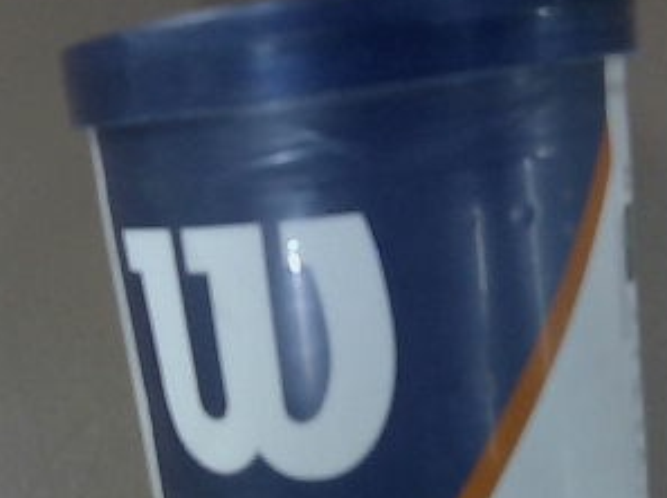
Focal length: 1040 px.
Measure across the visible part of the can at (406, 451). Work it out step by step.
Actual size ≈ 6.9 cm
Edge pixels: (149, 462), (643, 442)
Apparent size = sqrt((643 - 149)^2 + (462 - 442)^2) = 494 px
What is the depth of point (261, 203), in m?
0.116
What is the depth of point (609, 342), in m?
0.134
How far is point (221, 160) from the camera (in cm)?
11.6
